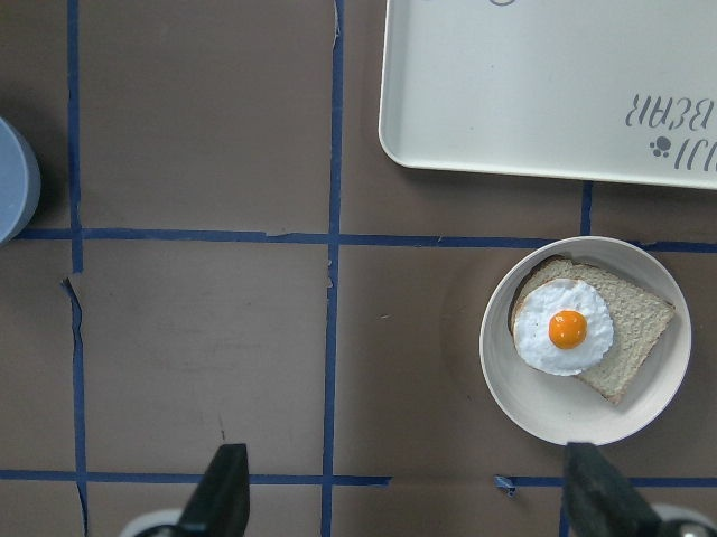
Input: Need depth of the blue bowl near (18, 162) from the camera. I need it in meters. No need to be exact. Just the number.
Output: 0.46
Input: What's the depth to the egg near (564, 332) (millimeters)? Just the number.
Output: 471
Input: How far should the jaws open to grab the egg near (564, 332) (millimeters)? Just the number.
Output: 93
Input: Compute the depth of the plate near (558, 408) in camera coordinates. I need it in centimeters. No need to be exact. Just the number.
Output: 51
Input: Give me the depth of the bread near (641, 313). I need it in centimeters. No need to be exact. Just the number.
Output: 49
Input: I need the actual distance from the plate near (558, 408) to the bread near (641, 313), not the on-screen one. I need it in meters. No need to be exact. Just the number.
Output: 0.12
